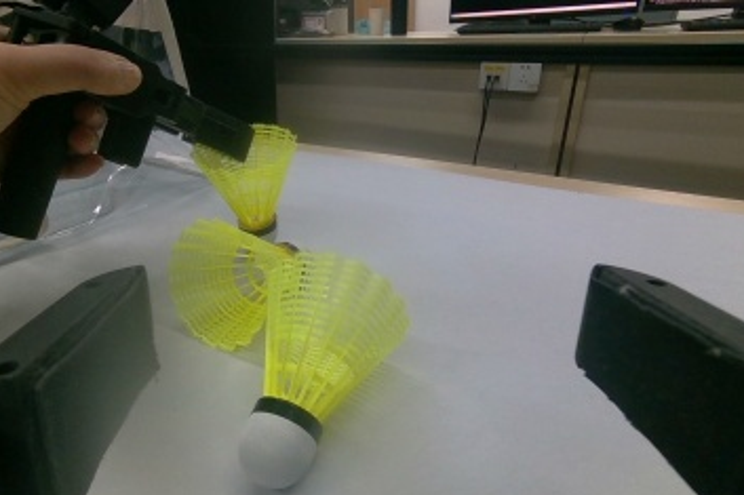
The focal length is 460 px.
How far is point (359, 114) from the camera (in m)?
1.719
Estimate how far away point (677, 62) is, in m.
1.161
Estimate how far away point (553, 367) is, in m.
0.205
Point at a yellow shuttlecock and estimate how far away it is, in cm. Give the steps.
Position in the image: (338, 319)
Endpoints: (240, 439), (364, 267)
Apparent size = sqrt((364 - 240)^2 + (439 - 267)^2) = 212 px
Physical size ≈ 7.7 cm
Depth = focal length * physical size / apparent size = 460 * 7.7 / 212 = 16.7 cm
